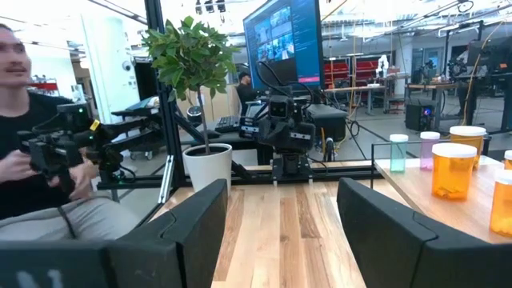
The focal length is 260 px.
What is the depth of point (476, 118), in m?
4.012
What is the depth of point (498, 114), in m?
3.829
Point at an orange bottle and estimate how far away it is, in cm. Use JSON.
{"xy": [497, 228], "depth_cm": 25.8}
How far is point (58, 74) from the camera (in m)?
3.747
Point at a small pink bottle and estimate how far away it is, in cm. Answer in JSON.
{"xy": [429, 137], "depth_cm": 42.0}
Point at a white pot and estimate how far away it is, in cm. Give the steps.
Pixel: (209, 167)
Endpoints: (188, 169), (230, 169)
Size in pixels = 230 − 188 = 42 px
Physical size ≈ 11.1 cm
Distance from the camera = focal length × physical size / size in pixels = 260 × 11.1 / 42 = 68.7 cm
